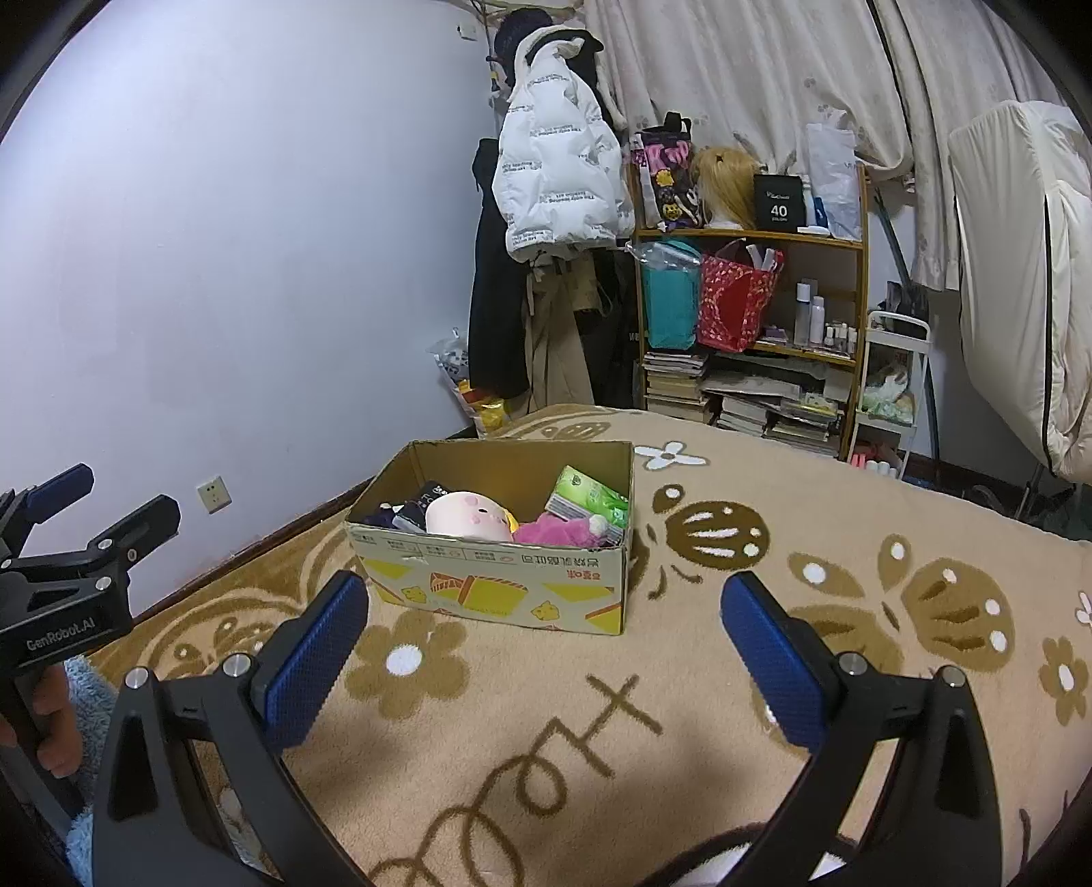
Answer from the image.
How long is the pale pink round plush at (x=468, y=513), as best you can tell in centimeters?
Approx. 6.9cm

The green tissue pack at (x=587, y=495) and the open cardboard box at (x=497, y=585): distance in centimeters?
Approx. 11.5cm

